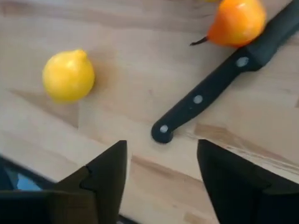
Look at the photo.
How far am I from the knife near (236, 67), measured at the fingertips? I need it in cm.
7.6 cm.
